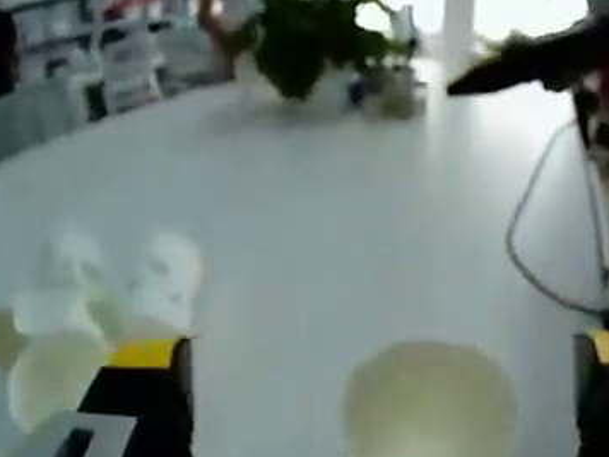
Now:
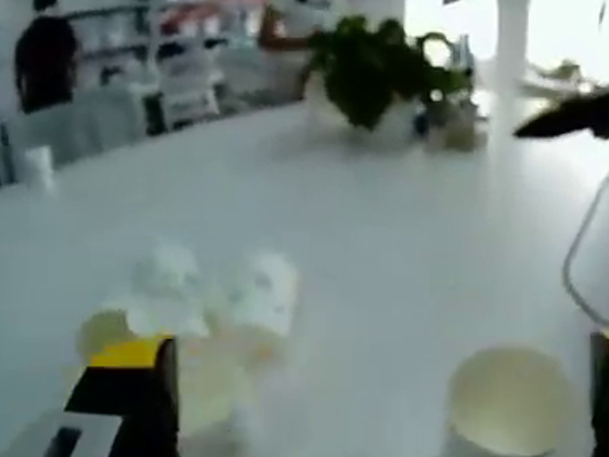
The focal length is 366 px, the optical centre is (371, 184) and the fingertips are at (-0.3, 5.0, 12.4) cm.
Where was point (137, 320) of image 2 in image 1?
[24, 317]
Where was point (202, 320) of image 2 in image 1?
[87, 313]
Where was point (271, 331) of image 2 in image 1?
[165, 322]
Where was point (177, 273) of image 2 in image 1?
[74, 261]
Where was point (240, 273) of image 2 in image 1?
[138, 258]
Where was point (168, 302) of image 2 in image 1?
[67, 294]
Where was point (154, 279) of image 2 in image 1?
[53, 270]
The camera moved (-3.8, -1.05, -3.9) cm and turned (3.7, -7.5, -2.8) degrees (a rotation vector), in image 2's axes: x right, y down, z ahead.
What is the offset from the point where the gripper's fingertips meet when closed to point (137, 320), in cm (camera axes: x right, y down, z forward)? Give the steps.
Match in image 1: (24, 317)
Lens distortion: too large to triangulate
Estimated depth ≈ 19.8 cm
Right of the camera ≈ -15.9 cm
Down from the camera ≈ 9.3 cm
From the fingertips = (right, down, depth) − fingertips = (-15.9, 9.3, 19.8) − (-0.3, 5.0, 12.4) = (-15.6, 4.3, 7.4) cm
Between the fingers? no
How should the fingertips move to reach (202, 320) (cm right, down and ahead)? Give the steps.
Match in image 1: (87, 313)
Lens distortion: too large to triangulate
Estimated depth ≈ 21.7 cm
Right of the camera ≈ -11.5 cm
Down from the camera ≈ 9.3 cm
From the fingertips = (right, down, depth) − fingertips = (-11.5, 9.3, 21.7) − (-0.3, 5.0, 12.4) = (-11.2, 4.3, 9.3) cm
Between the fingers? no
